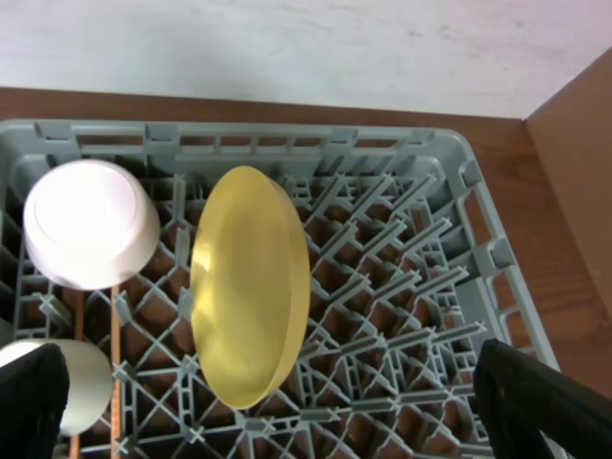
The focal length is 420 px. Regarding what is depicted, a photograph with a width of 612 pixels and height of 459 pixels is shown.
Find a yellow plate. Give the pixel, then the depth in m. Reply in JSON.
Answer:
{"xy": [250, 287], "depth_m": 0.346}

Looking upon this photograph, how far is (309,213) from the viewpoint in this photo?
0.486 meters

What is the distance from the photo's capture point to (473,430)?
0.435 meters

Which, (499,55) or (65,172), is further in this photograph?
(499,55)

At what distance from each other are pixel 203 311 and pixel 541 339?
317 mm

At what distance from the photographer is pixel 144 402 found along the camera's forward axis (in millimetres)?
354

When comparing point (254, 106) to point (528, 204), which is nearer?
point (254, 106)

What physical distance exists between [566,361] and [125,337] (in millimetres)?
511

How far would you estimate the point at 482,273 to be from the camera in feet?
1.519

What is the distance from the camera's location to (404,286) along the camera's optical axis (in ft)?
1.524

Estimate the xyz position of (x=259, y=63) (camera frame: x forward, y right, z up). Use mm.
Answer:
(494, -57, 201)

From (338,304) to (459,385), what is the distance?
0.495ft

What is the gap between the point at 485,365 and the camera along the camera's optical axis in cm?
9.5

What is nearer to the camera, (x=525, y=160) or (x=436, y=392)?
(x=436, y=392)

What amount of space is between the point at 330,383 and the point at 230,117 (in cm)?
34.1

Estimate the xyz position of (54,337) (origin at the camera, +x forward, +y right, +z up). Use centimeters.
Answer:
(34.8, -22.6, -9.7)

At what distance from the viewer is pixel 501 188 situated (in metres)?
0.622

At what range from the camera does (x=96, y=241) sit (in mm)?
319
